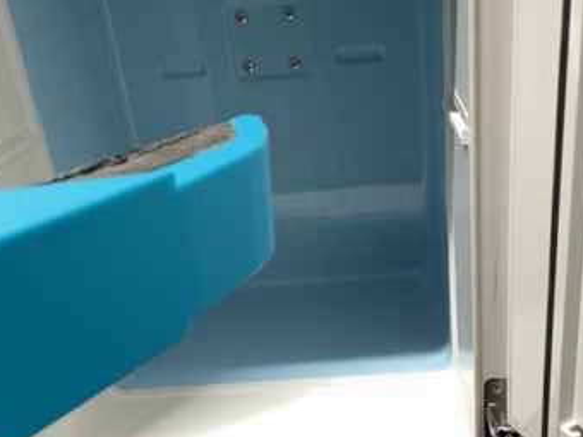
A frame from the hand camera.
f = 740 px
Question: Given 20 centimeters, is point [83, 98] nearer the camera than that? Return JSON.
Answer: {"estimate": false}

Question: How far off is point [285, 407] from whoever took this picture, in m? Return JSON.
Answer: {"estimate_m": 0.425}

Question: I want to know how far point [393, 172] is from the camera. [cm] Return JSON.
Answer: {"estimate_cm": 52.2}

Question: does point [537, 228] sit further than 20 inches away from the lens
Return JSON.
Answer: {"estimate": false}

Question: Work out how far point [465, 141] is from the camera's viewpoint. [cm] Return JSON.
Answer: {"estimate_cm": 30.8}

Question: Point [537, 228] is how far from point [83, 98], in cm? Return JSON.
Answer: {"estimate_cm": 26.5}

